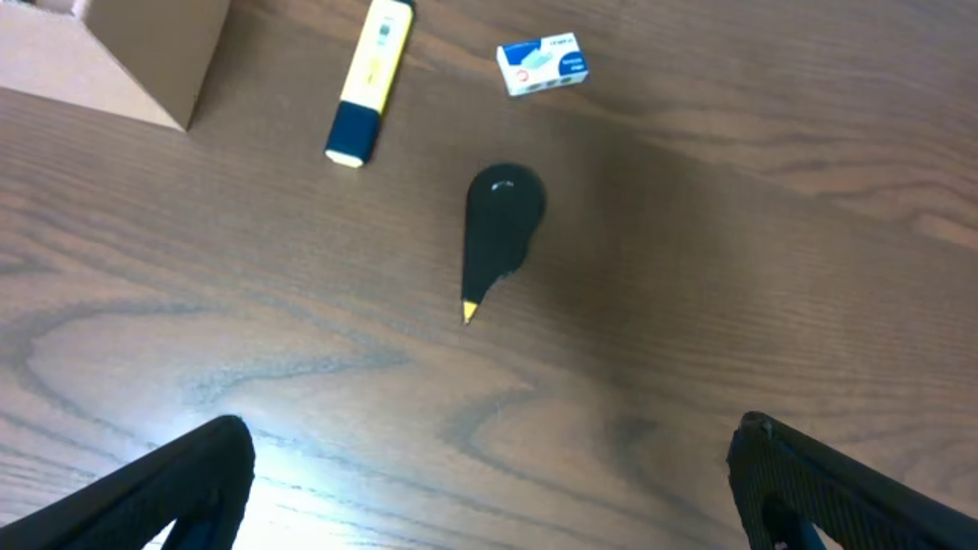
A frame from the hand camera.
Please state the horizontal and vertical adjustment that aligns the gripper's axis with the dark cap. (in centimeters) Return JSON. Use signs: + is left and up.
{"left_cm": 8, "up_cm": 3}
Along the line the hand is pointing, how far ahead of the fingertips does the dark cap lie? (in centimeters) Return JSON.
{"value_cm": 22}
